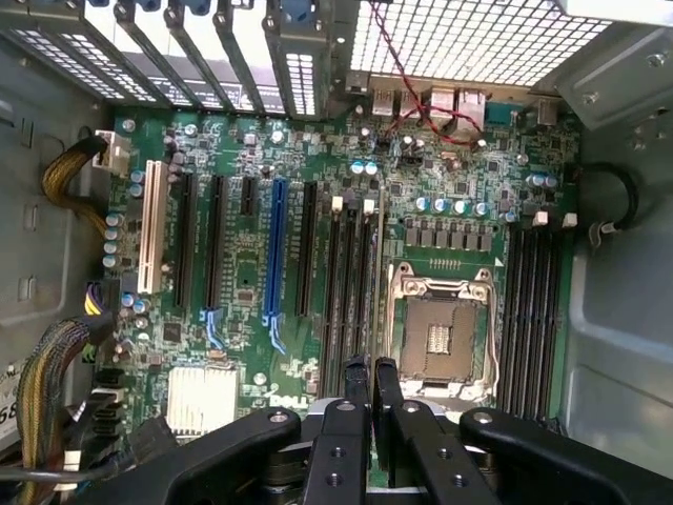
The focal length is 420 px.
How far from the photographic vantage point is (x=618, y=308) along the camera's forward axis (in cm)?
24.6

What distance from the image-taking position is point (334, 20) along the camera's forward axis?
0.625 feet

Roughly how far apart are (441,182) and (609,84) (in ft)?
0.357

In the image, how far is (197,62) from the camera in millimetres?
206

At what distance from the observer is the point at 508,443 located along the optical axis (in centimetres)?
9.4

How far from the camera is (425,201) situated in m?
0.276

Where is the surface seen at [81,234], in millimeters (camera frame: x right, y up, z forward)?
(-161, 15, 259)

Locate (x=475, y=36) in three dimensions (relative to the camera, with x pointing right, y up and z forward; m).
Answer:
(0.064, 0.102, 0.189)

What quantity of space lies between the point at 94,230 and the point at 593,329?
1.091 feet

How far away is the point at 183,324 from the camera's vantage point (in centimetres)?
28.0

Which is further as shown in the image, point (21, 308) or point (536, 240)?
point (536, 240)

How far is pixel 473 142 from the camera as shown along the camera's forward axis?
0.931ft

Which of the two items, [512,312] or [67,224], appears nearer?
[67,224]

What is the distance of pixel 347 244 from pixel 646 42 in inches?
7.14

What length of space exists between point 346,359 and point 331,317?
30 mm

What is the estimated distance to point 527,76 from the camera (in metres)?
0.236

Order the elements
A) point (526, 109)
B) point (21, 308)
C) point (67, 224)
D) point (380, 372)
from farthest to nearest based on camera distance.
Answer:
point (526, 109) → point (67, 224) → point (21, 308) → point (380, 372)

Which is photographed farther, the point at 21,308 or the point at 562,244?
the point at 562,244

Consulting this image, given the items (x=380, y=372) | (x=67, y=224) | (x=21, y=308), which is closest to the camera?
(x=380, y=372)

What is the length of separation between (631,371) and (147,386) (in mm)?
299

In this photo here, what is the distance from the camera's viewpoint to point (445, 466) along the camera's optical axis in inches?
3.15

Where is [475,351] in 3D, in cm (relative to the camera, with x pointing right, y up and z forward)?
(9.7, -6.6, 28.6)

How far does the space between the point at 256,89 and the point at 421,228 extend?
137mm
